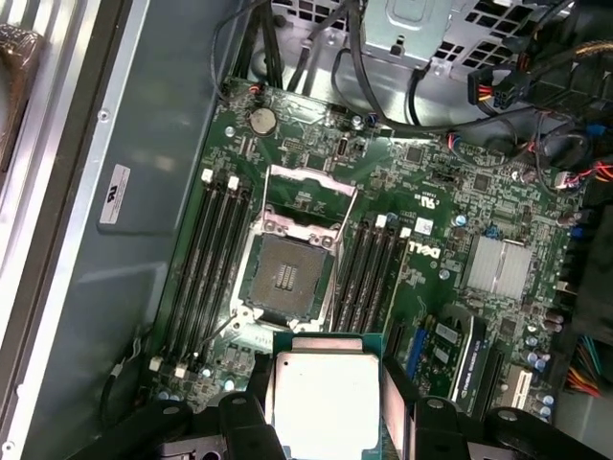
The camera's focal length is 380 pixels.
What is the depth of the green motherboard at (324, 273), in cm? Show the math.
Physical size ≈ 30.7 cm
Opposite edges: (180, 234), (552, 335)
Apparent size = √((552 - 180)² + (335 - 234)²) = 385 px
Distance = focal length · physical size / apparent size = 380 · 30.7 / 385 = 30.3 cm
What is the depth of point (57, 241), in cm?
14.9
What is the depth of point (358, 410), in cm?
14.6
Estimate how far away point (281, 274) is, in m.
0.297
